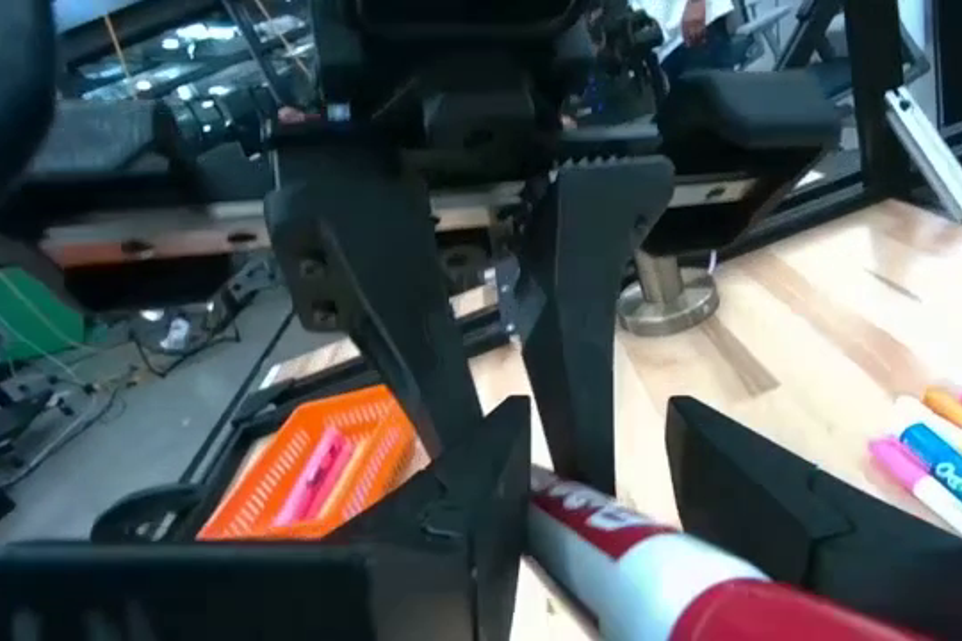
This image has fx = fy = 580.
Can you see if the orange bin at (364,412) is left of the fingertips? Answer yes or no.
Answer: Yes.
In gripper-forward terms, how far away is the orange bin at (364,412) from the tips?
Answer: Roughly 35.3 cm.
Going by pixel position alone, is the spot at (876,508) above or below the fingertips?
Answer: Below.
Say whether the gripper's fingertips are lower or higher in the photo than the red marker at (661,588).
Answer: Higher.
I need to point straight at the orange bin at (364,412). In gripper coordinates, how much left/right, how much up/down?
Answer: Left by 17.7 cm and down by 18.9 cm.
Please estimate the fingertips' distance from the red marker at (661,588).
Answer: Roughly 5.2 cm.
